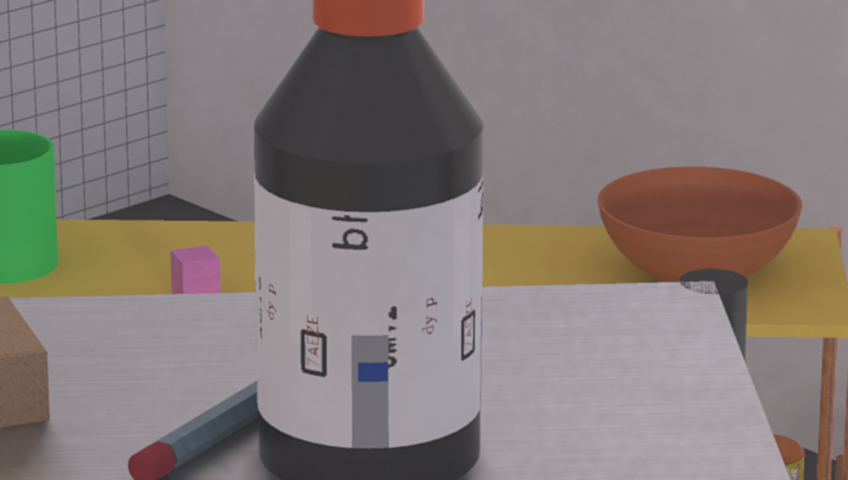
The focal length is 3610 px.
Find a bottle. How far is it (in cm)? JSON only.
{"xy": [368, 255], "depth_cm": 96.8}
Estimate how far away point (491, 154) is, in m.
4.82
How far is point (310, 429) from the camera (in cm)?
99.1
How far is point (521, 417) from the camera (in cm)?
104.4
